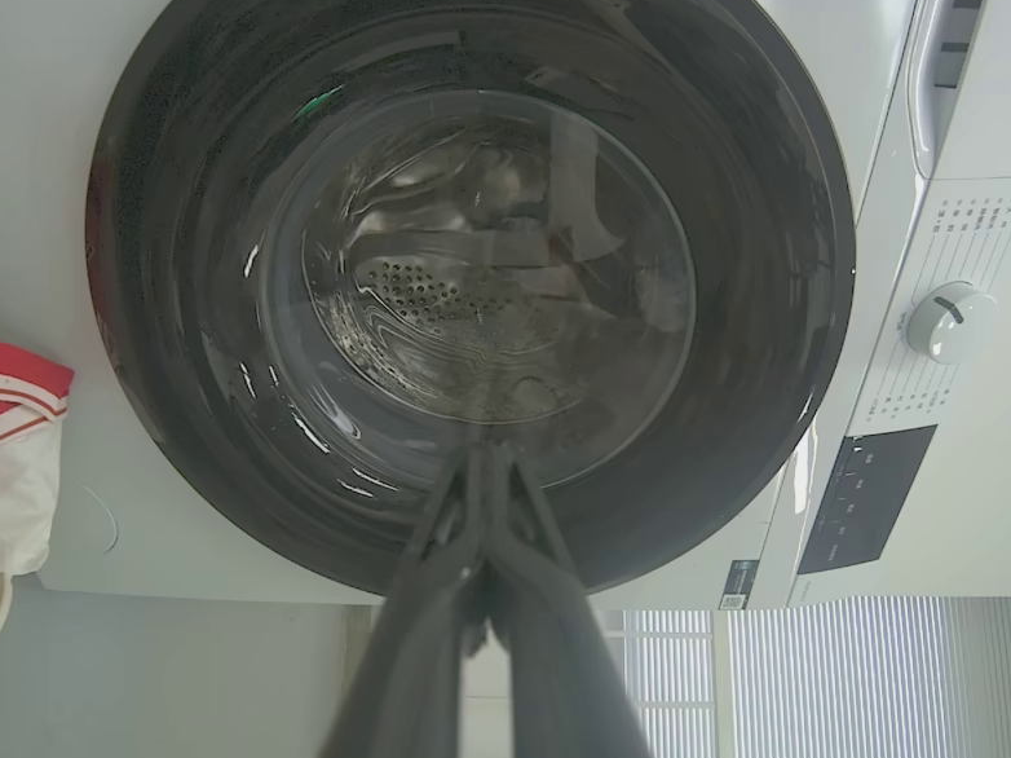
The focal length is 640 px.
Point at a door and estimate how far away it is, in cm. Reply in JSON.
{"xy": [206, 164], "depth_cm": 37.8}
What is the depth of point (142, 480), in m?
0.548
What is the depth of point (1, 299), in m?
0.458
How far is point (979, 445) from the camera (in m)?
0.526
